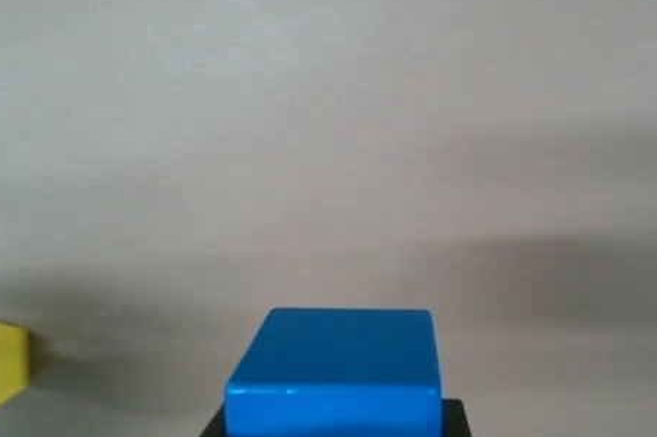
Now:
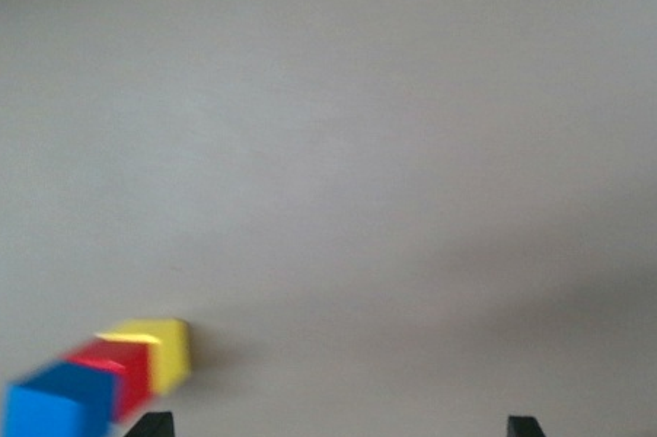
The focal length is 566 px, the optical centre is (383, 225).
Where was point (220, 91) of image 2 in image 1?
[100, 62]
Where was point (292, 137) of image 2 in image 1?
[184, 145]
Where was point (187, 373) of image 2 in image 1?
[29, 387]
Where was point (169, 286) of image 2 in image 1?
[17, 286]
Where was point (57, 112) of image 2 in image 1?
out of view
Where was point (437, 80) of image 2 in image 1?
[384, 116]
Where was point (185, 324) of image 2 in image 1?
[32, 333]
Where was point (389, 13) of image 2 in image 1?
[337, 8]
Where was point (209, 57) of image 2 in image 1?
[90, 13]
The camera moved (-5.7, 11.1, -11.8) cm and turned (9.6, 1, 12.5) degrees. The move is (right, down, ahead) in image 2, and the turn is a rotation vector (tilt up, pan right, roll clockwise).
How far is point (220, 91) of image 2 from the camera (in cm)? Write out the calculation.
Same point in image 1: (100, 62)
Lens distortion: small
Without the rotation = (100, 62) rotated by (-9.6, -1, -12.5) degrees = (77, 223)
Shift in x = 77 − 220 = -143 px
Pixels from centre = 77 − 383 = -306 px
Depth = (focal length × move right − pixels from centre × move ahead) ÷ shift = (566 × (-5.7) − (-306) × (-11.8)) ÷ (-143) = (-3226.2 − 3610.8) ÷ (-143) = -6837 ÷ (-143) = 47.8 cm
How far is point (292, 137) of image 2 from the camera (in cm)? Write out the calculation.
Same point in image 1: (184, 145)
Lens distortion: small
Without the rotation = (184, 145) rotated by (-9.6, -1, -12.5) degrees = (171, 286)
Shift in y = 286 − 137 = 149 px
Pixels from centre = 286 − 225 = 61 px
Depth = (focal length × move down − pixels from centre × move ahead) ÷ shift = (566 × 11.1 − 61 × (-11.8)) ÷ 149 = (6282.6 − (-719.8)) ÷ 149 = 7002.4 ÷ 149 = 47.0 cm
